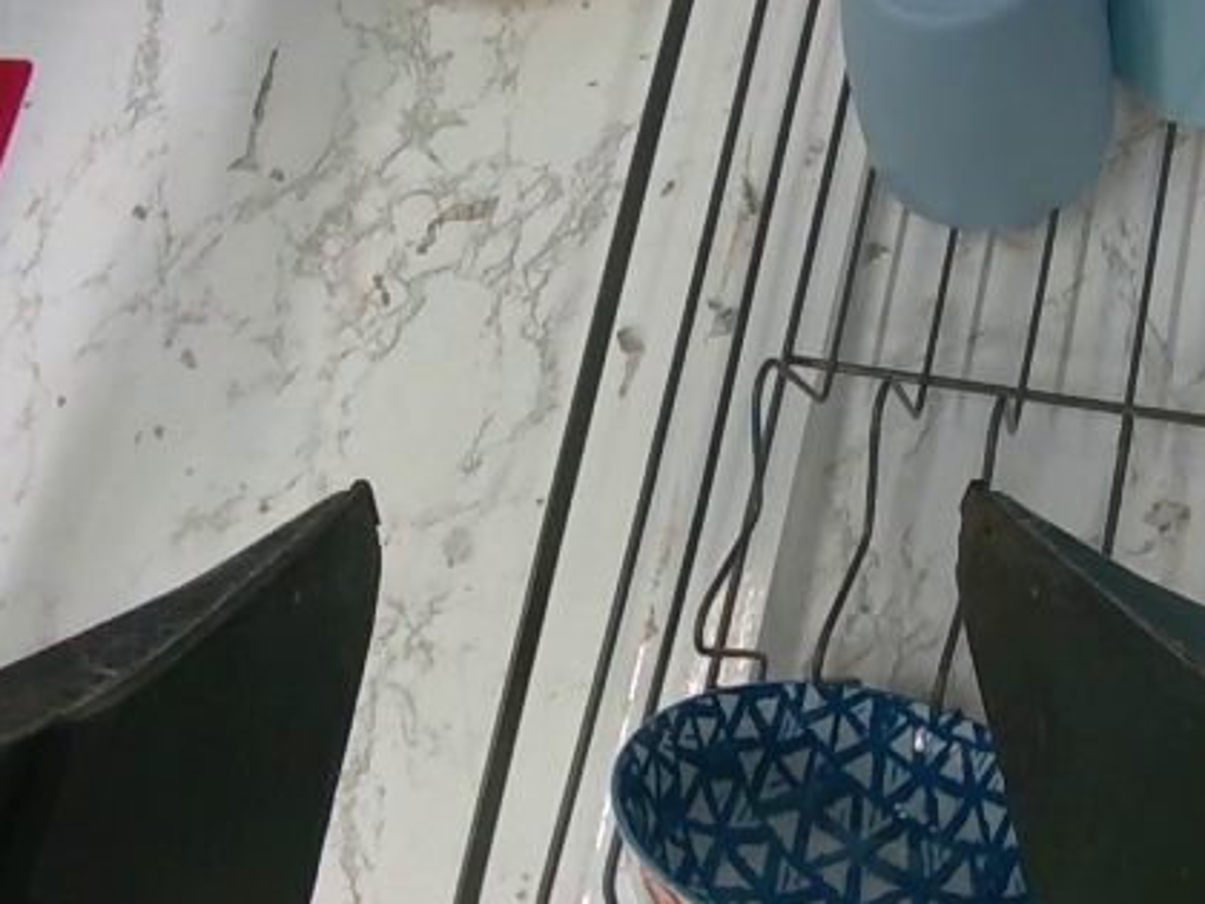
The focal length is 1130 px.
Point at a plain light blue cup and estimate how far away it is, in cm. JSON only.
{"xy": [976, 1], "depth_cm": 26.1}
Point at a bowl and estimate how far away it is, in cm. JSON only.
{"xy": [816, 827], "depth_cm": 31.8}
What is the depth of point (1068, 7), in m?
0.264
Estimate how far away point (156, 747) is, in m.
0.085
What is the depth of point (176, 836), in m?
0.088
